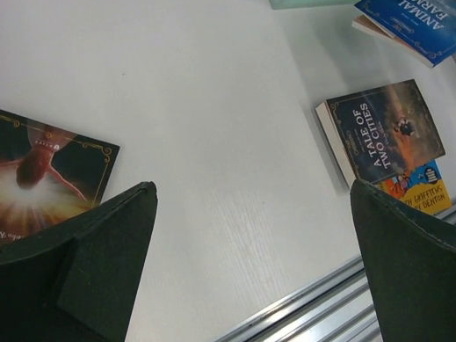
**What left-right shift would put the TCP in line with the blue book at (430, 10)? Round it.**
24 cm right

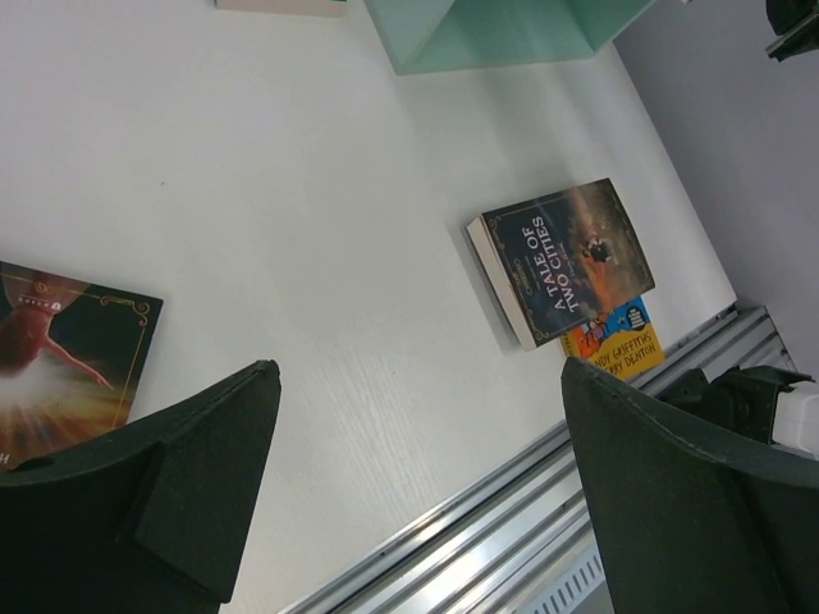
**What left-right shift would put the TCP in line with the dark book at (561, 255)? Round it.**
15 cm right

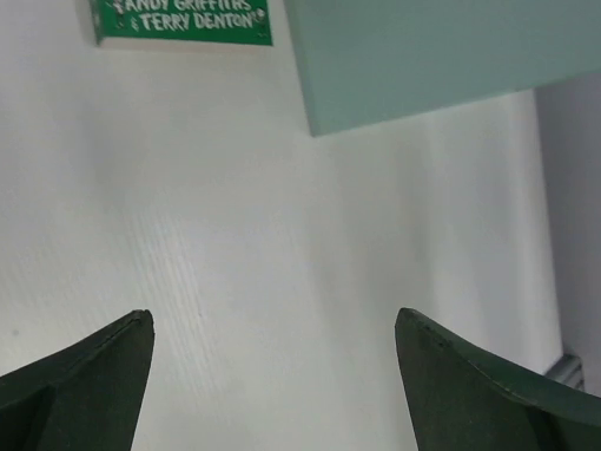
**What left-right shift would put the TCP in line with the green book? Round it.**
7 cm left

